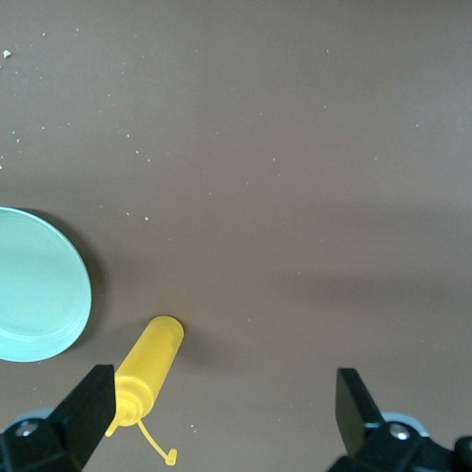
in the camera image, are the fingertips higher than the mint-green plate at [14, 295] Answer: No.
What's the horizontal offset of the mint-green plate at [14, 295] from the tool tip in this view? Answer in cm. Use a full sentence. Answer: To line the gripper up with the mint-green plate at [14, 295], it needs to move 29.0 cm to the left.
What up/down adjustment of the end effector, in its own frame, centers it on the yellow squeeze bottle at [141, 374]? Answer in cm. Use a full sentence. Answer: The up/down offset of the yellow squeeze bottle at [141, 374] from the tool axis, in the end effector's frame, is 9.5 cm down.
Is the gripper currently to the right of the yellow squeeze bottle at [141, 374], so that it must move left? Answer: yes
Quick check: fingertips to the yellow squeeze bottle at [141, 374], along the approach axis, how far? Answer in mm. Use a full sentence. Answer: Along the tool axis, the yellow squeeze bottle at [141, 374] sits beyond the tool tip by 193 mm.
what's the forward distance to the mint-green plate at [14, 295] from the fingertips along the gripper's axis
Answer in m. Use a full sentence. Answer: Counting only the direction the gripper points, the mint-green plate at [14, 295] is ahead of the jaw tips by 0.312 m.
